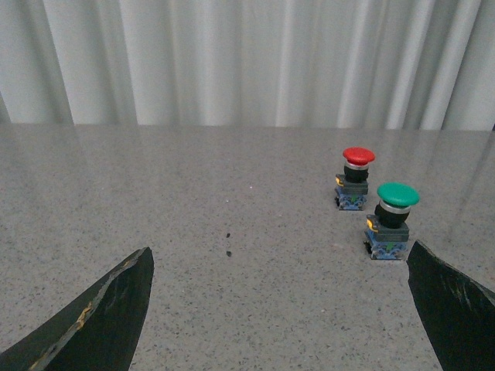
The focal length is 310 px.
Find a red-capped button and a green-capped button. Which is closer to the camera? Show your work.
Red-capped button: at (360, 156), depth ≈ 36.6 cm
Green-capped button: at (399, 195), depth ≈ 29.1 cm
Comparison: 29.1 < 36.6
Closer: green-capped button
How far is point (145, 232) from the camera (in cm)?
35.7
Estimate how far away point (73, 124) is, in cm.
70.9
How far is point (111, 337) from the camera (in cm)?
7.4
